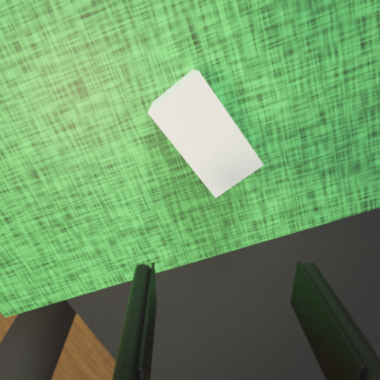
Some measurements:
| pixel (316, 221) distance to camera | 0.235 m. |
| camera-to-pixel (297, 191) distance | 0.225 m. |
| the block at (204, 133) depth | 0.158 m. |
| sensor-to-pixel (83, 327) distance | 1.264 m. |
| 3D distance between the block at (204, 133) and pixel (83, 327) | 1.345 m. |
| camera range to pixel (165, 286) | 0.251 m. |
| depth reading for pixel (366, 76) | 0.197 m. |
